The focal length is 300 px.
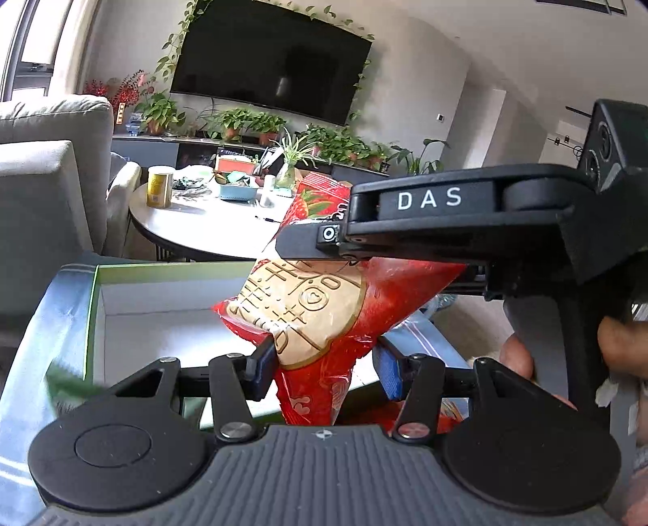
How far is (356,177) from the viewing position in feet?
8.82

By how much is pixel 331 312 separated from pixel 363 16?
9.926 ft

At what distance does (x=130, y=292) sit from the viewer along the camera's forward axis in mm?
283

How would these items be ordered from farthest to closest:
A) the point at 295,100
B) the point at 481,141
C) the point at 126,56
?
the point at 481,141, the point at 295,100, the point at 126,56

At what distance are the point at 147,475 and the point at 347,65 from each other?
2.91m

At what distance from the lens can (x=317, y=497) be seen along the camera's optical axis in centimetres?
4.2

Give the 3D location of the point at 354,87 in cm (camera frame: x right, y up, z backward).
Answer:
(28.6, 168.3, -240.6)

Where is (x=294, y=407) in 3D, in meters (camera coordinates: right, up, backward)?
(-0.013, -0.062, -0.127)

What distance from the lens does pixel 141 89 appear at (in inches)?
63.33

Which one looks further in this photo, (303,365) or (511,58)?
(511,58)

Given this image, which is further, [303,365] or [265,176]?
[265,176]

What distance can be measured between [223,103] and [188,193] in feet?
5.23

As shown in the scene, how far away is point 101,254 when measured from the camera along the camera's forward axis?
1.899 ft

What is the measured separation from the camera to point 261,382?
3.96 inches

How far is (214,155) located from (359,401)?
2.25 m

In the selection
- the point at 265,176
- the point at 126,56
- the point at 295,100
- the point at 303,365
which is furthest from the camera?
the point at 295,100

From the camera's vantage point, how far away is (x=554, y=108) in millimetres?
3169

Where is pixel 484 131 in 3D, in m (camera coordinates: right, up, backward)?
(2.272, 1.970, -3.533)

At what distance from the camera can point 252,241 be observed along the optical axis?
2.500 ft

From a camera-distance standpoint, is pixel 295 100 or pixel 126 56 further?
pixel 295 100

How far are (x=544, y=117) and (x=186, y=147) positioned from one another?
513.6 centimetres

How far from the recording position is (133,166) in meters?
0.80

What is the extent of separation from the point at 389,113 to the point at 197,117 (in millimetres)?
1849
